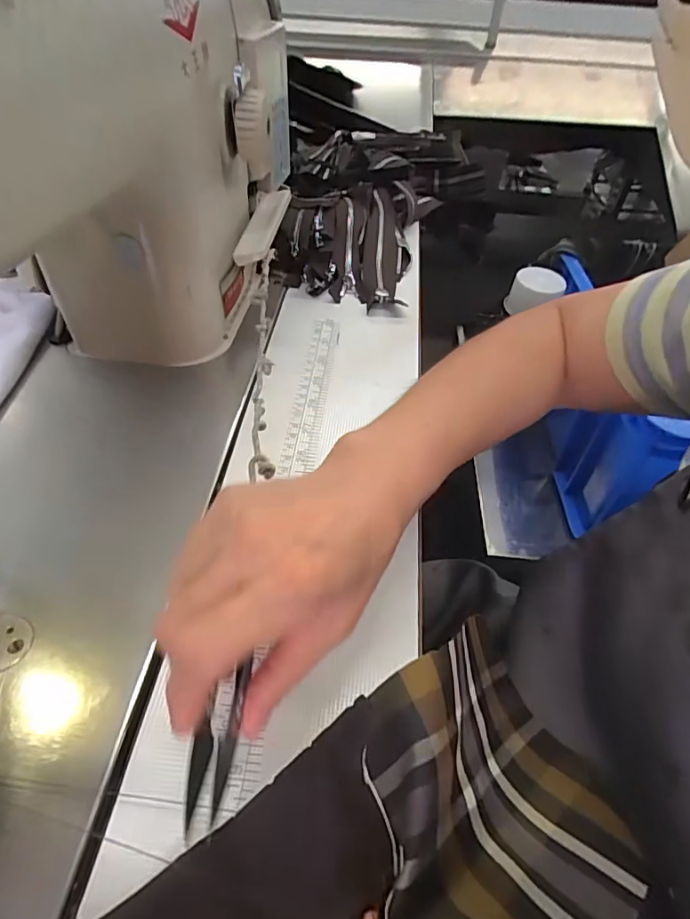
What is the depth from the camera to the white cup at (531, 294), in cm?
62.8
